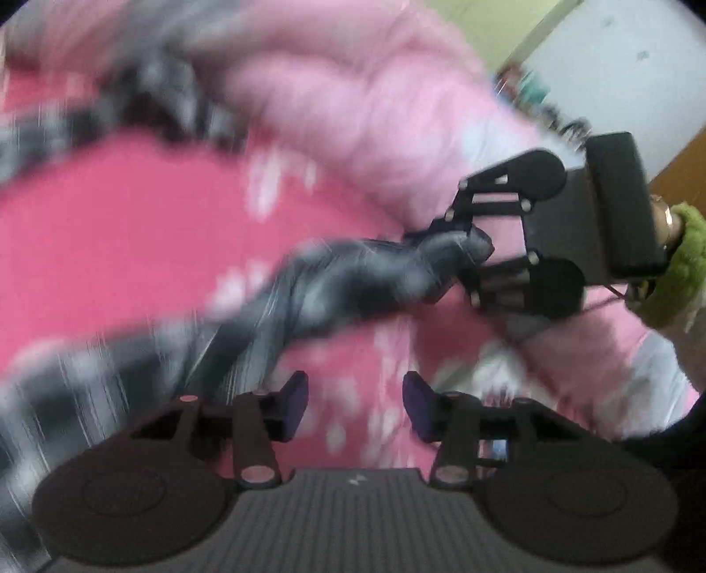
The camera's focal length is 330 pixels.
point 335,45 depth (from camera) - 28cm.
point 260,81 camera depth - 28cm.
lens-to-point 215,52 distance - 24cm.
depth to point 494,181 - 16cm.
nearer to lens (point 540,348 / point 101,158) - Point 101,158.
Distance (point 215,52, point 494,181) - 30cm.
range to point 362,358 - 27cm.
